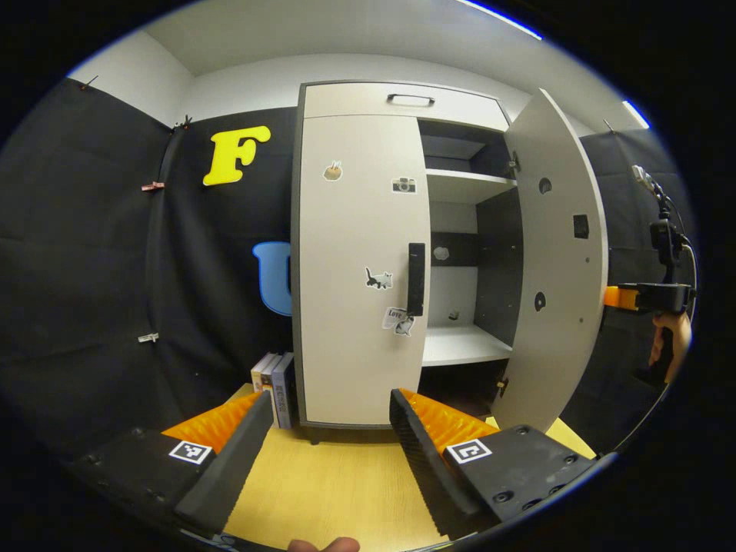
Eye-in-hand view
> Report the depth difference of the shelves seen at x=462, y=345 with respect to the surface at x=524, y=267. Use centimetres. A rough figure will do.
12
> How far off is the surface at x=315, y=407 from whoever took this picture, in centimetres? A rough figure will do.
49
> Depth estimate for the surface at x=328, y=309, please. Use centimetres. A rough figure will do.
47
> Which of the two, the surface at x=302, y=293 or the surface at x=238, y=354, is further from the camera?
surface at x=238, y=354
> depth from camera for the surface at x=417, y=406
Use centimetres. A rough figure will do.
12
